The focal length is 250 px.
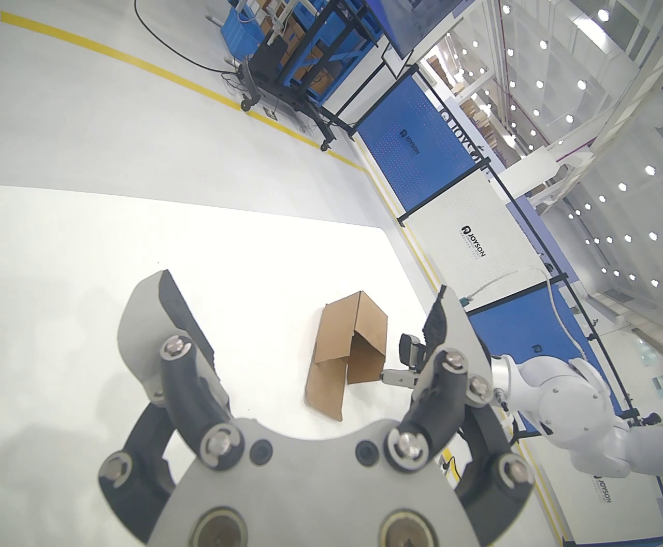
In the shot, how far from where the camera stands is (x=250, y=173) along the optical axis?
1.564 m

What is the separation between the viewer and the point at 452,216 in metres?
2.930

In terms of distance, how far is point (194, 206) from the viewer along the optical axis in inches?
13.62

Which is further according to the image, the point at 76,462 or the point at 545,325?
the point at 545,325

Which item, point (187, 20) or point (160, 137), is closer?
point (160, 137)

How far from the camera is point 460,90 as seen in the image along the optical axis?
4553mm

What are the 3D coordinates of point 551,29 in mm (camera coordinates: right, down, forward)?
(3354, -3541, 2994)

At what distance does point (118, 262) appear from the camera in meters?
0.246

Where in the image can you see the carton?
(349, 351)

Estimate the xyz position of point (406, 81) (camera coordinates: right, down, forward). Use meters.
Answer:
(1.157, -2.539, 3.079)

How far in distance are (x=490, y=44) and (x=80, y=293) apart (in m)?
6.302

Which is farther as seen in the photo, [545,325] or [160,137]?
[545,325]

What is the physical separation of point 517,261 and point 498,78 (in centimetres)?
431.6

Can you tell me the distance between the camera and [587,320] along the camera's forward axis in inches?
95.29

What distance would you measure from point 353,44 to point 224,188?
2.332m

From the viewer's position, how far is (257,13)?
7.390 feet

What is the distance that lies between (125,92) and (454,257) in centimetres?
326.6

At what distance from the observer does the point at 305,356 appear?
0.378 m
